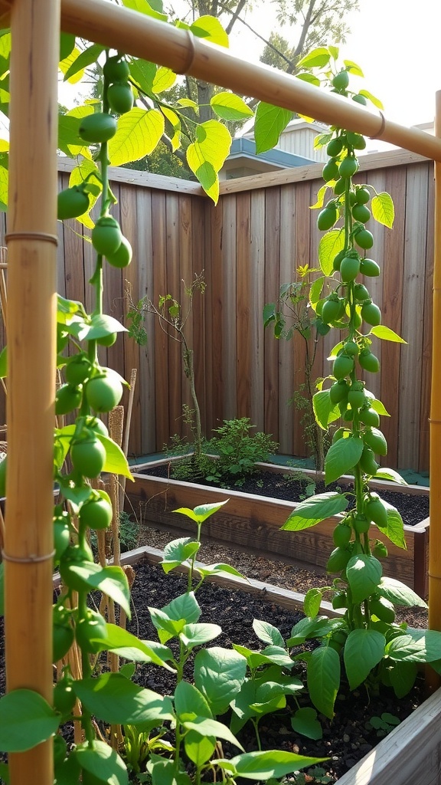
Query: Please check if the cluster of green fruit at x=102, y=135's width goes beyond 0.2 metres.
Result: no
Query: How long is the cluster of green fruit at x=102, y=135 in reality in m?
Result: Roughly 0.25 metres at its longest.
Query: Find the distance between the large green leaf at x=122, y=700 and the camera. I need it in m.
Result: Its depth is about 1.27 metres.
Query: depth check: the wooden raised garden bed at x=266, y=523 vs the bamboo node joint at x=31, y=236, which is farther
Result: The wooden raised garden bed sits farther back.
